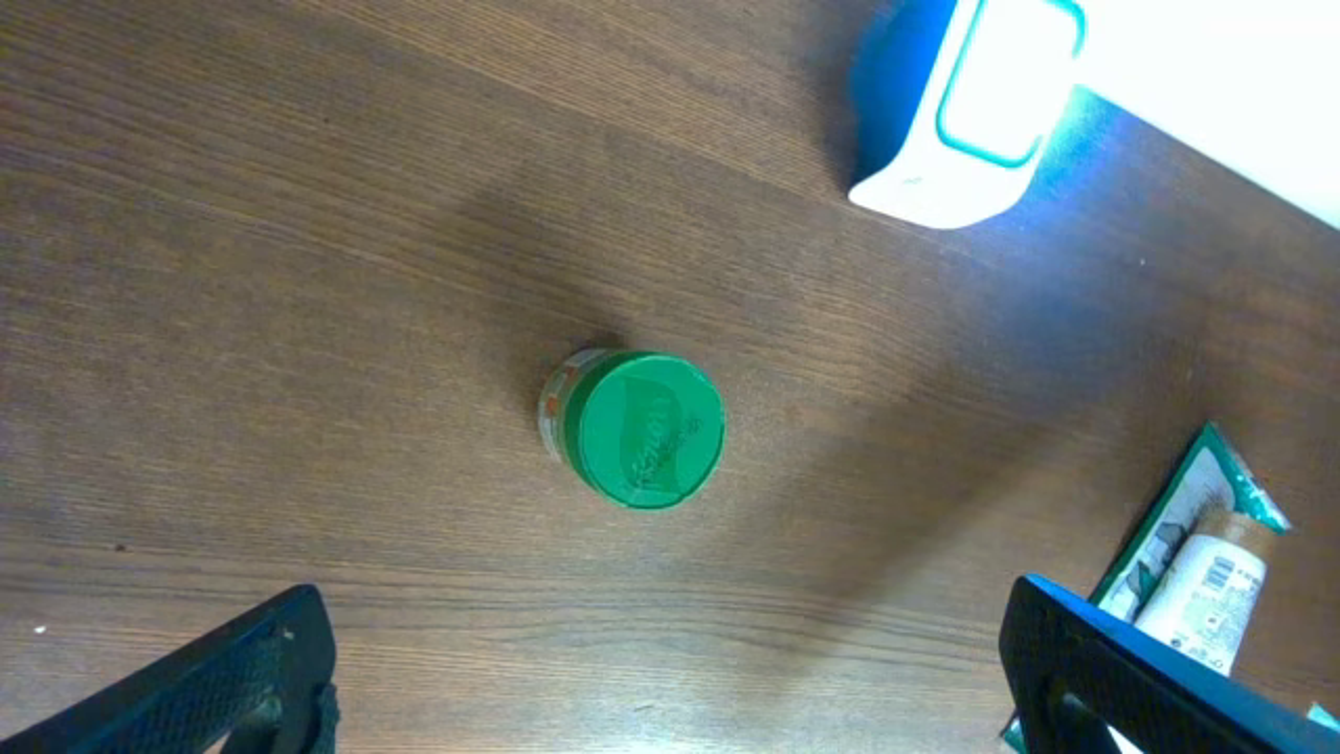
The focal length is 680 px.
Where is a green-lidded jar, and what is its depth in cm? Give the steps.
Location: (631, 401)
Edges: (625, 506), (637, 353)
Size in the image = √((637 - 625)² + (506 - 353)²) = 153 px
Physical size ≈ 6.3 cm
Distance from the camera = focal length · physical size / size in the image = 680 · 6.3 / 153 = 28.0 cm
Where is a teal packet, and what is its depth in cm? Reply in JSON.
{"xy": [1211, 480], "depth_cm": 54.3}
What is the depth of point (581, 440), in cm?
27.0
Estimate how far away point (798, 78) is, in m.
0.39
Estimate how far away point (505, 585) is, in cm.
34.5
